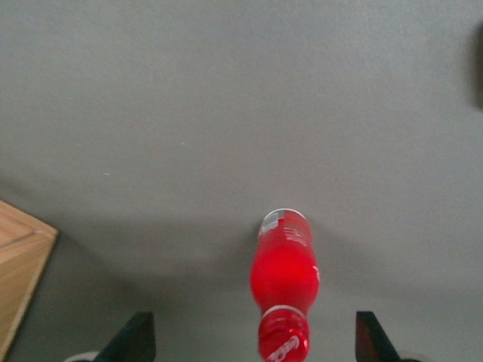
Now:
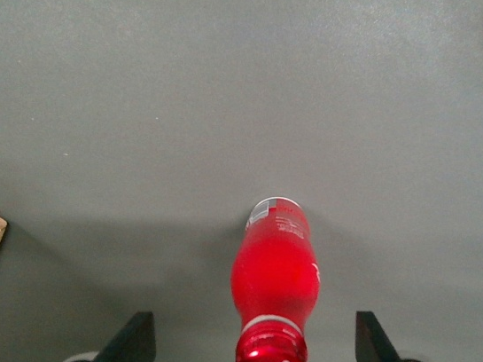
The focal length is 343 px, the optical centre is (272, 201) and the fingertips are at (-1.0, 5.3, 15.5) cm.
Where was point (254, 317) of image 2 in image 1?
[270, 307]
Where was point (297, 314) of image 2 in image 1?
[302, 304]
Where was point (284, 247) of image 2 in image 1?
[291, 255]
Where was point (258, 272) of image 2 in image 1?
[272, 274]
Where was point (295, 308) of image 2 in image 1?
[301, 300]
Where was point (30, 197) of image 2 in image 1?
[77, 210]
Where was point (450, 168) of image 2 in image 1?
[432, 182]
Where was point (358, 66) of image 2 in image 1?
[351, 99]
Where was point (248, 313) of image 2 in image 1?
[266, 304]
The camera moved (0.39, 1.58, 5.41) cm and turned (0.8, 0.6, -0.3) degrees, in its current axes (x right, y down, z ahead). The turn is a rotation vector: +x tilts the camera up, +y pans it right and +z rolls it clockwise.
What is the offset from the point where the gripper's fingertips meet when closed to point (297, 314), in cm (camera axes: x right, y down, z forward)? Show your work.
In image 1: (302, 304)
Lens distortion: small
Without the rotation = (302, 304) rotated by (-0.8, -0.6, 0.3) degrees = (298, 309)
Parallax in y = 309 - 314 = -5 px, too small to triangulate
Estimated depth ≈ 15.7 cm
Right of the camera = (x - centre x) × depth / focal length = (297 - 272) × 15.7 / 343 = 1.1 cm
Down from the camera = (y - centre y) × depth / focal length = (314 - 201) × 15.7 / 343 = 5.2 cm
From the fingertips = (right, down, depth) - fingertips = (1.1, 5.2, 15.7) - (-1.0, 5.3, 15.5) = (2.1, -0.1, 0.2) cm
Between the fingers? maybe
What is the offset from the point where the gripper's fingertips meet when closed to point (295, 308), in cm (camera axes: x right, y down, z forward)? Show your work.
In image 1: (301, 300)
Lens distortion: small
Without the rotation = (301, 300) rotated by (-0.8, -0.6, 0.3) degrees = (297, 305)
Parallax in y = 305 - 308 = -3 px, too small to triangulate
Estimated depth ≈ 15.9 cm
Right of the camera = (x - centre x) × depth / focal length = (295 - 272) × 15.9 / 343 = 1.1 cm
Down from the camera = (y - centre y) × depth / focal length = (308 - 201) × 15.9 / 343 = 5.0 cm
From the fingertips = (right, down, depth) - fingertips = (1.1, 5.0, 15.9) - (-1.0, 5.3, 15.5) = (2.1, -0.3, 0.4) cm
Between the fingers? maybe
